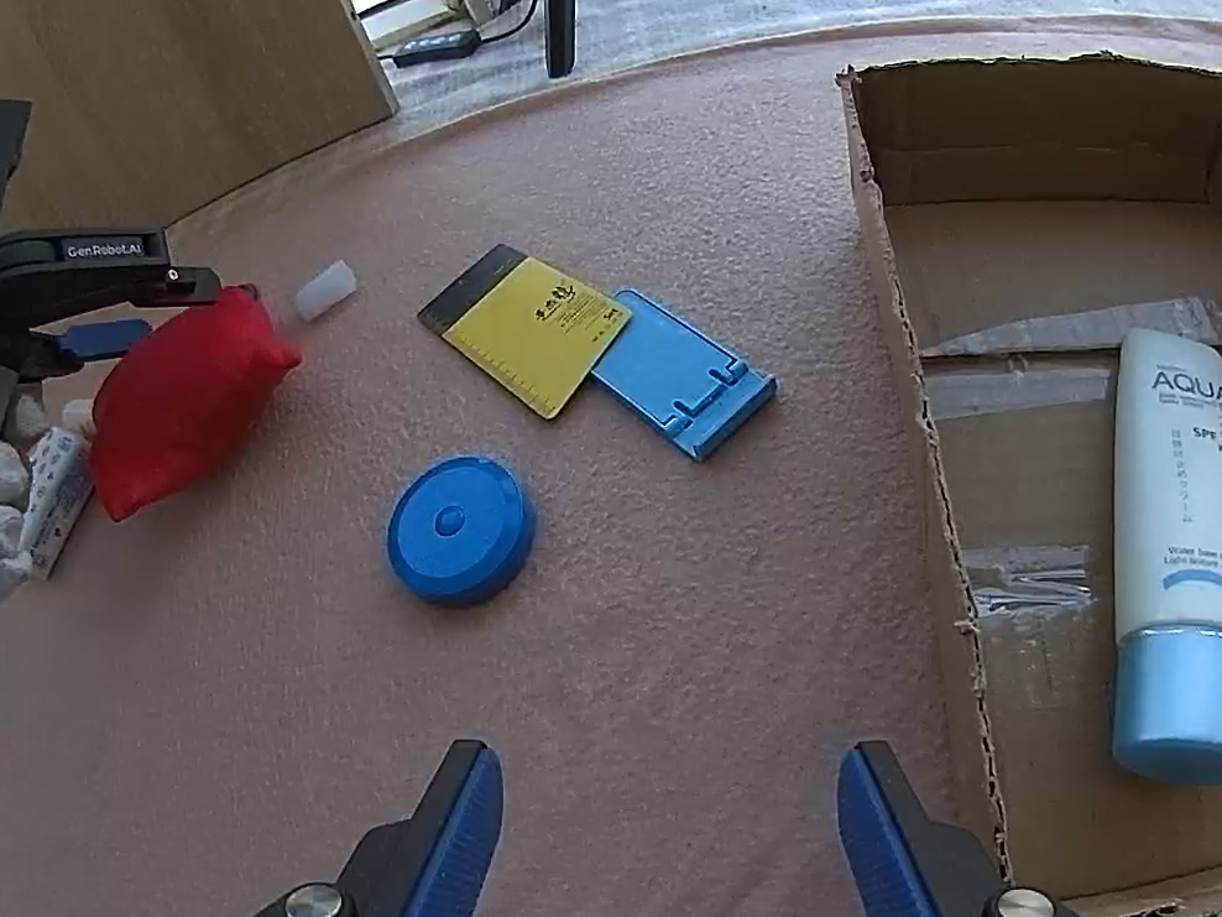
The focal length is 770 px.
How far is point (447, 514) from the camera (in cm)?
24.1
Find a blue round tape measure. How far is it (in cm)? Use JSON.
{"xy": [460, 531], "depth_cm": 23.5}
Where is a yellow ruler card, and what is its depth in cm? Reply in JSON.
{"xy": [522, 318], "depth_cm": 28.1}
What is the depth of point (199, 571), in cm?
27.7
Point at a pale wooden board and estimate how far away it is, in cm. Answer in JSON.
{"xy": [144, 67], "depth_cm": 32.9}
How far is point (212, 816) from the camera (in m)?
0.230
